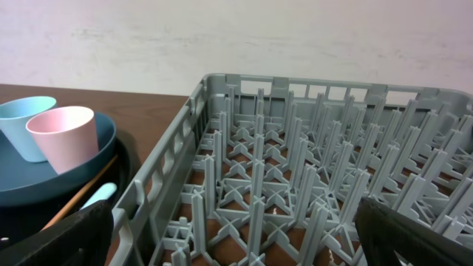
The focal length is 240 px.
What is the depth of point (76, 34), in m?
0.566
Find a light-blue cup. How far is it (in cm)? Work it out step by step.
Position in the image: (20, 109)
Opposite edges: (28, 97), (28, 161)
Size in the image = 161 - 97 = 64 px
Real size ≈ 9.7 cm
Distance = focal length · real size / size in the image = 240 · 9.7 / 64 = 36.4 cm
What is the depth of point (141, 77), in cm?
60.3
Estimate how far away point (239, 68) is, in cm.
56.4
